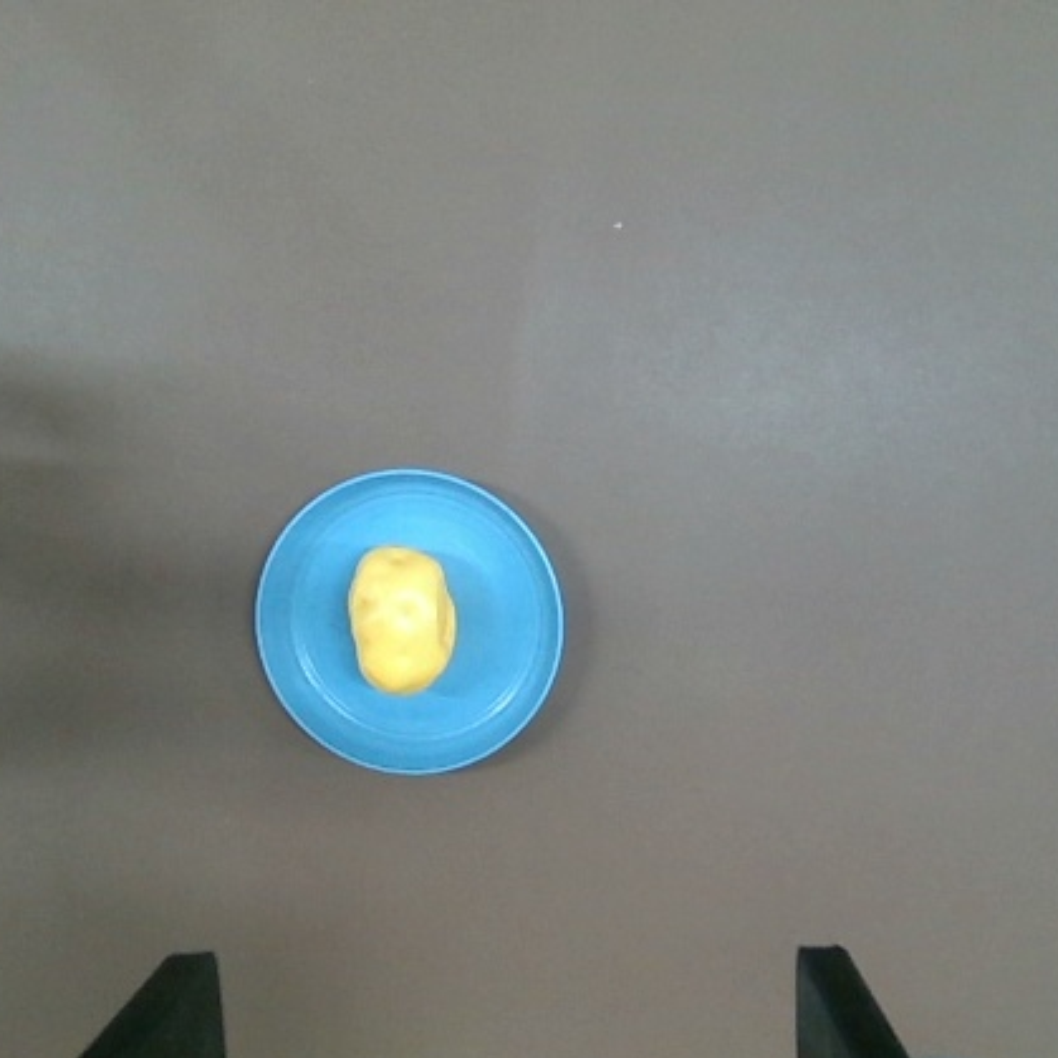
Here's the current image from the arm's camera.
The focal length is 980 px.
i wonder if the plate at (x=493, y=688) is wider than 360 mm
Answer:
nope
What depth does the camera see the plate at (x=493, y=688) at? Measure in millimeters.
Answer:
648
